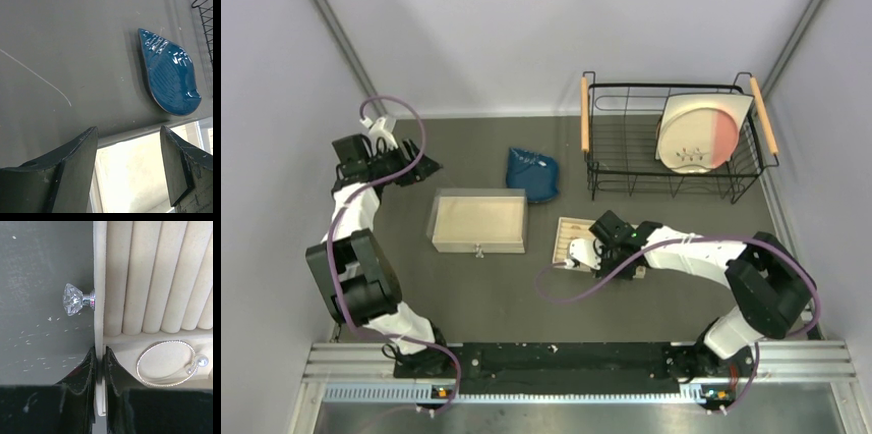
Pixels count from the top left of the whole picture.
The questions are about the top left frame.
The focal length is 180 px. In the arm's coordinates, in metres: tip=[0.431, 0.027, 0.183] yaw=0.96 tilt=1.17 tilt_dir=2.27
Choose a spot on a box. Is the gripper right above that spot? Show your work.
Box: pixel (129, 180)
Where the gripper would land: (78, 139)
Gap right in the picture: about 0.076 m
Gap up in the picture: about -0.064 m
Picture right, in the arm's axes = (cos(yaw), sin(yaw)) = (cos(0.96), sin(0.96)) = (0.574, 0.819)
Picture up, in the arm's axes = (-sin(yaw), cos(yaw)) = (-0.819, 0.574)
Move = gap right * picture right + gap up * picture up = 0.076 * (0.574, 0.819) + (-0.064) * (-0.819, 0.574) = (0.096, 0.026) m
Target = tip + move = (0.431, 0.027) + (0.096, 0.026) = (0.527, 0.053) m
Distance to move = sqrt(0.096^2 + 0.026^2) = 0.099 m
Lined up (within 0.02 m)? 0.099 >= 0.02, so no
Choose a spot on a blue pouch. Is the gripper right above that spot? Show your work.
Blue pouch: pixel (170, 71)
Where the gripper would land: (78, 139)
Gap right in the picture: about 0.199 m
Gap up in the picture: about 0.157 m
Picture right, in the arm's axes = (cos(yaw), sin(yaw)) = (cos(0.96), sin(0.96)) = (0.574, 0.819)
Picture up, in the arm's axes = (-sin(yaw), cos(yaw)) = (-0.819, 0.574)
Move = gap right * picture right + gap up * picture up = 0.199 * (0.574, 0.819) + 0.157 * (-0.819, 0.574) = (-0.014, 0.253) m
Target = tip + move = (0.431, 0.027) + (-0.014, 0.253) = (0.417, 0.280) m
Distance to move = sqrt((-0.014)^2 + 0.253^2) = 0.253 m
Lined up (within 0.02 m)? 0.253 >= 0.02, so no
